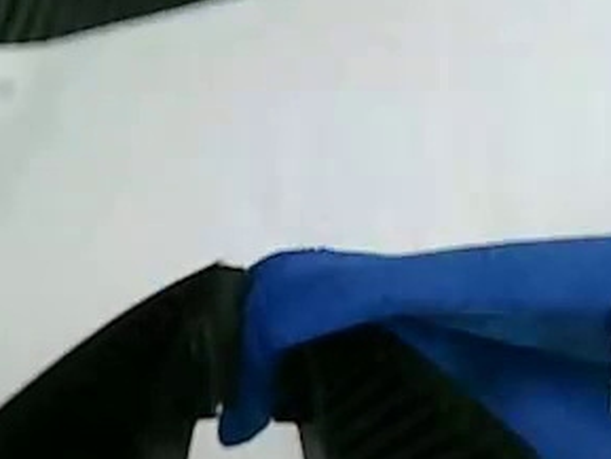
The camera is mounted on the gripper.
Q: Does pixel 199,161 appear deeper in the image than pixel 491,447? (Y/N)
A: Y
Q: distance pixel 199,161 and pixel 544,233
(Unit: centimeters) Tell me briefly.
A: Best guess: 21.7 cm.
Q: Measure how much further back pixel 17,195 is relative to pixel 544,233. (Unit: centimeters) Tell me briefly.
A: Just about 17.0 cm.
Q: Quick one: depth of pixel 540,79? (Unit: centimeters) Tell me briefly.
A: Looks like 50.3 cm.
Q: How much distance separates the camera from pixel 64,307? (Unit: centimeters) Tell me briefly.
A: 54.8 cm.
